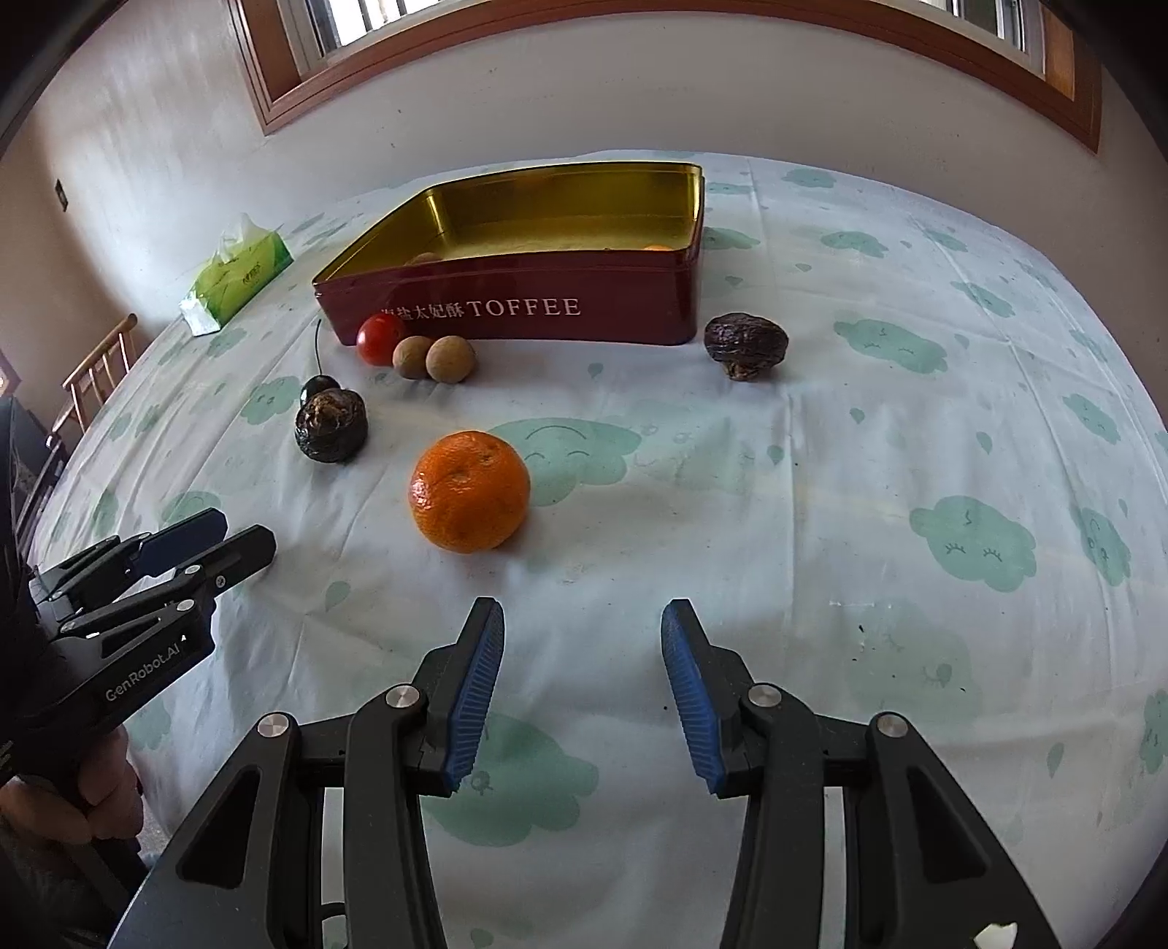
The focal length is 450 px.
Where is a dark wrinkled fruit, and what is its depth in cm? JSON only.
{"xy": [331, 424], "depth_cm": 18.2}
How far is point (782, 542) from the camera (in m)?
0.144
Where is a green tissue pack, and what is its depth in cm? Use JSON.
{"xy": [238, 282], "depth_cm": 35.1}
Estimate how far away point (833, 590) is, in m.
0.131
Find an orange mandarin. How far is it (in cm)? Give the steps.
Pixel: (469, 490)
Opposite edges: (408, 492), (530, 492)
Apparent size = 530 - 408 = 122 px
Real size ≈ 4.1 cm
Depth = focal length × real size / apparent size = 450 × 4.1 / 122 = 15.1 cm
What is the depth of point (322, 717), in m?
0.128
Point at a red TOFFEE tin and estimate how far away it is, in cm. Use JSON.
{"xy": [512, 318], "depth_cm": 21.8}
